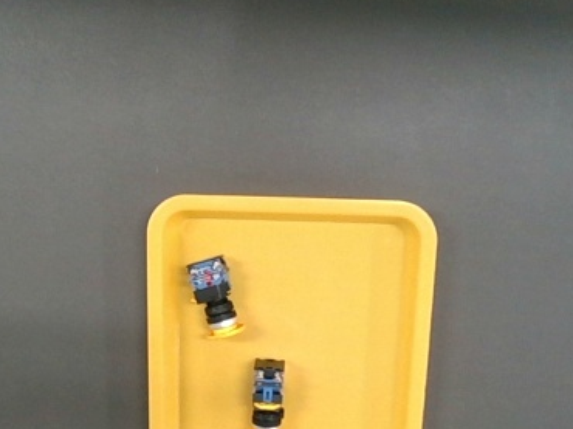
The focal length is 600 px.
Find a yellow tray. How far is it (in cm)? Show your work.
Location: (333, 274)
Endpoints: (150, 360), (427, 369)
Size in the image = sqrt((427 - 150)^2 + (369 - 360)^2) = 277 px
Actual size ≈ 26.7 cm
Depth = focal length * actual size / size in the image = 600 * 26.7 / 277 = 57.8 cm
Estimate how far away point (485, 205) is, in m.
0.562
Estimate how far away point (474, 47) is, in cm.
53.7
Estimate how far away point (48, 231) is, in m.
0.603
